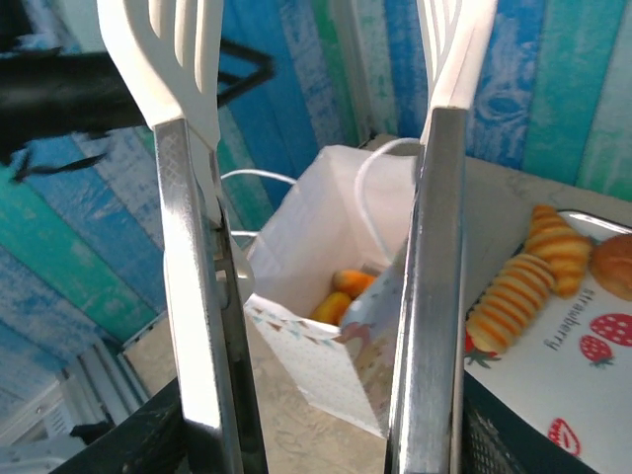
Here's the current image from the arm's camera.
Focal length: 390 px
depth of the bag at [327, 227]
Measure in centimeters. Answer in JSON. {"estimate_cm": 47.9}
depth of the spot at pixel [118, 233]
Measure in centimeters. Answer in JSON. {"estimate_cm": 64.3}
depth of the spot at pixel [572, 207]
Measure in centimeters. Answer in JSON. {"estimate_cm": 62.2}
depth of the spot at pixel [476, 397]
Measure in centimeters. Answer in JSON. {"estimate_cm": 7.2}
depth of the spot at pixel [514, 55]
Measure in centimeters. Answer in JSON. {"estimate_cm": 60.8}
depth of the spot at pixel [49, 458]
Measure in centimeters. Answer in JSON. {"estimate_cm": 35.6}
